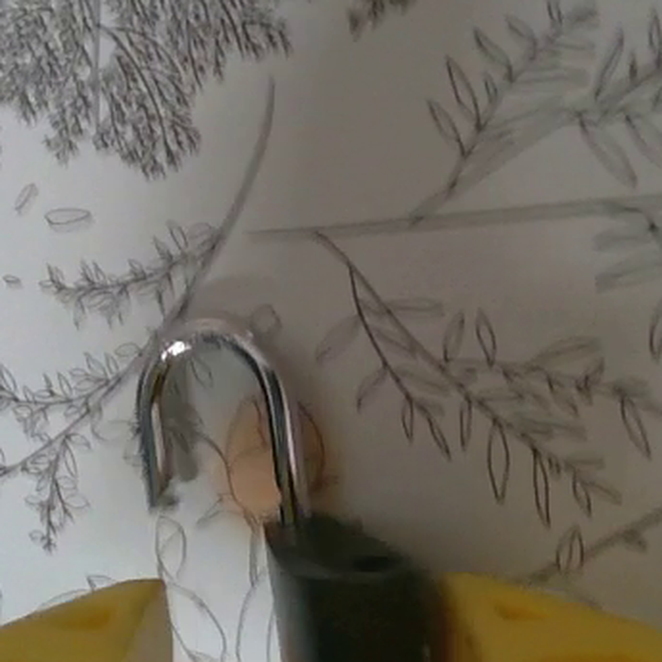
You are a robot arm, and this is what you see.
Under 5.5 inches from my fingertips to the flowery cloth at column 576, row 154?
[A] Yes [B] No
[A] Yes
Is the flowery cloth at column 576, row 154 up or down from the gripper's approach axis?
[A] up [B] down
[A] up
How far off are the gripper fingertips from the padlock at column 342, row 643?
6 millimetres.
